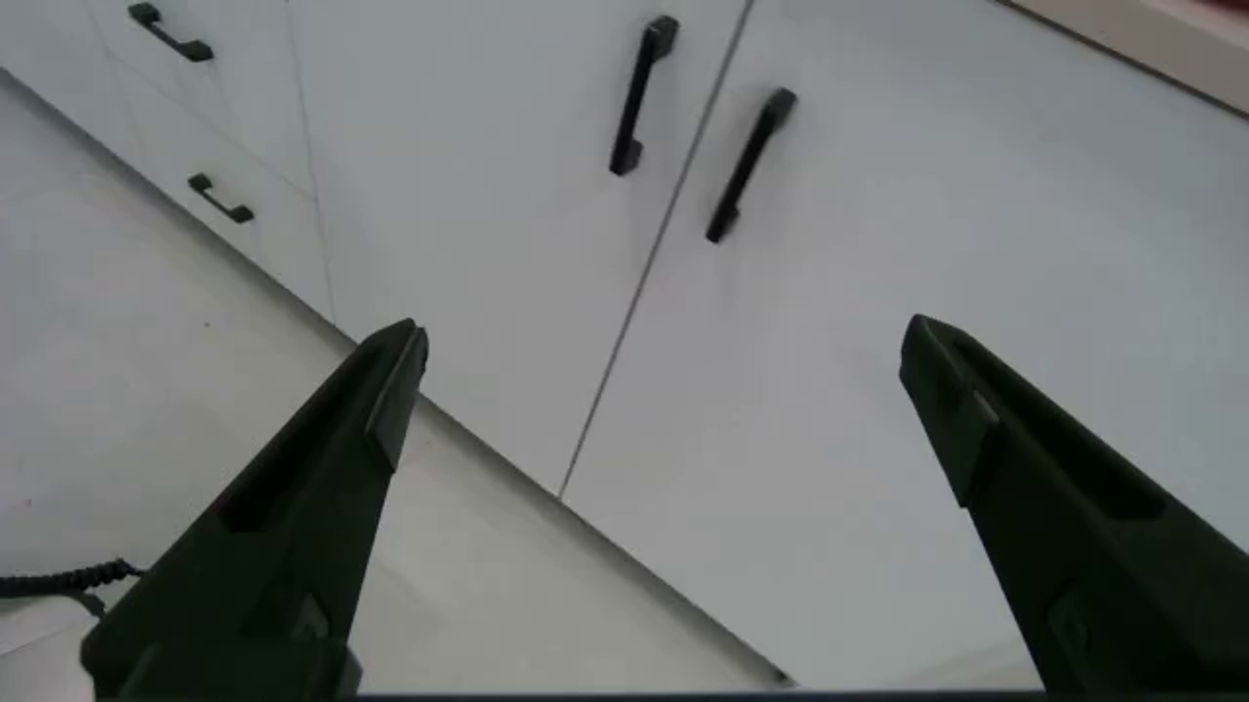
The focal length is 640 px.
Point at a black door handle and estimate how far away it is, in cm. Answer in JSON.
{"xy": [773, 114], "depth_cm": 35.2}
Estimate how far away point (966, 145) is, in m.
0.326
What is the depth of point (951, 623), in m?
0.530
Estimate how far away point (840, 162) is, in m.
0.366
